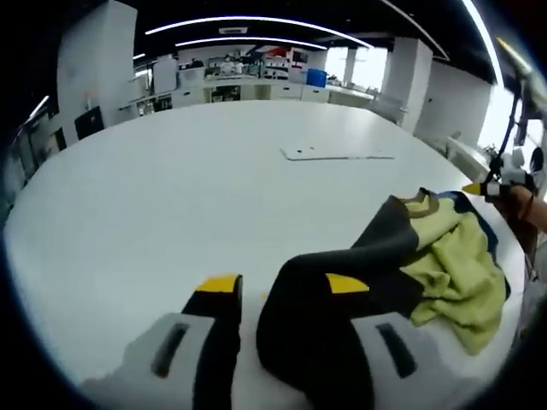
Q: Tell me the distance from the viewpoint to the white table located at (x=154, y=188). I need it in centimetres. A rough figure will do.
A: ~23cm
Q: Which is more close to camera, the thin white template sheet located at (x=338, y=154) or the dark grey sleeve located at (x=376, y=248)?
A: The dark grey sleeve
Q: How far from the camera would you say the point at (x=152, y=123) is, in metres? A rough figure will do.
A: ~0.50m
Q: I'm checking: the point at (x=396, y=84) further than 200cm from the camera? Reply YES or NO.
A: YES
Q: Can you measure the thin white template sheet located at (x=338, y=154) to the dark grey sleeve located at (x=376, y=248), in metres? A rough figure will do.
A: ~0.25m
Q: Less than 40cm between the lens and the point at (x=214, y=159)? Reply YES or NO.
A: YES
